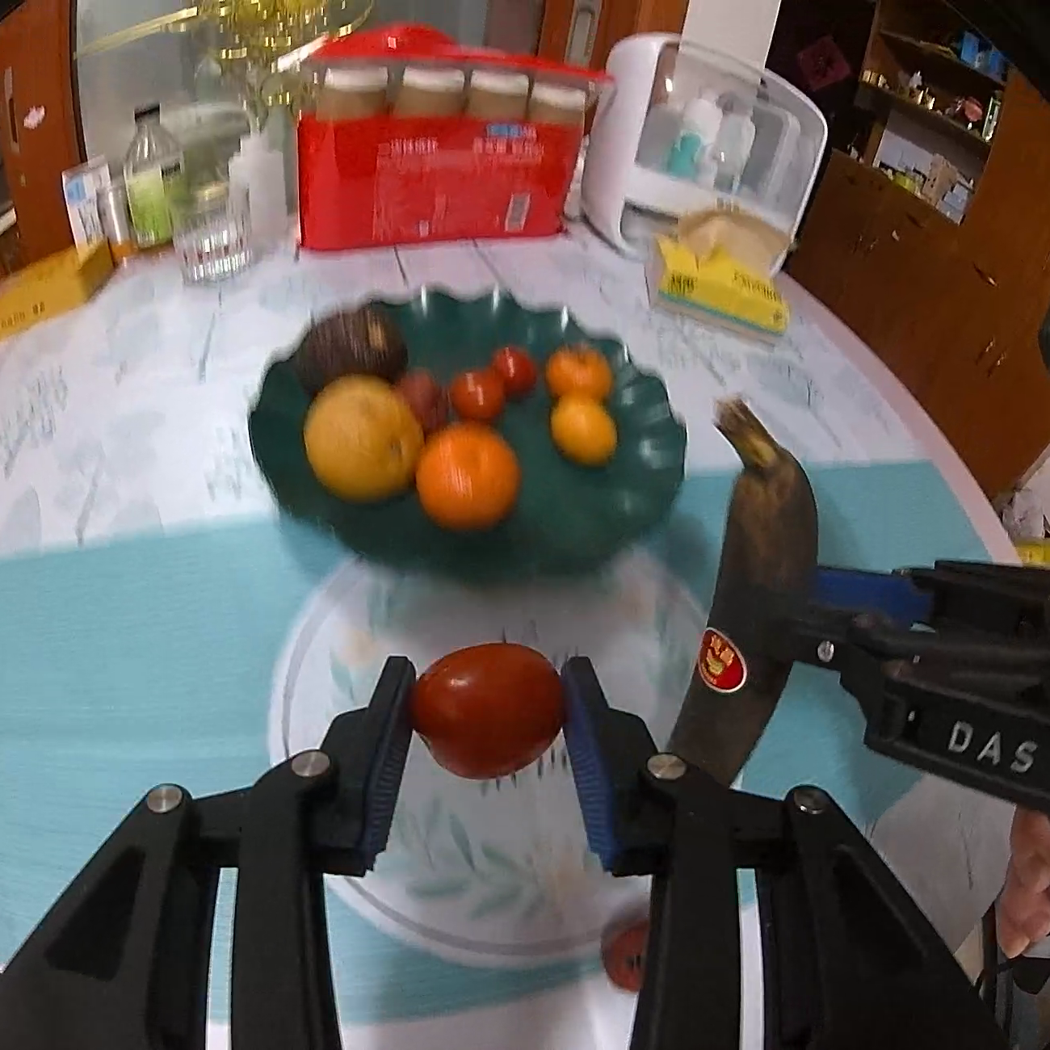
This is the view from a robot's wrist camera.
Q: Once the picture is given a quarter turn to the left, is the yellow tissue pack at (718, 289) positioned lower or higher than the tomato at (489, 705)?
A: higher
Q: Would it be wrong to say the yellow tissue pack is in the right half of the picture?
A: no
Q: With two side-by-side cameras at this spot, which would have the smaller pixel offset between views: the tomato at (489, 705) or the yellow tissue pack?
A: the yellow tissue pack
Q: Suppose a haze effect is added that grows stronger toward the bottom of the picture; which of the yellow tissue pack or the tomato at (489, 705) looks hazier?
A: the tomato
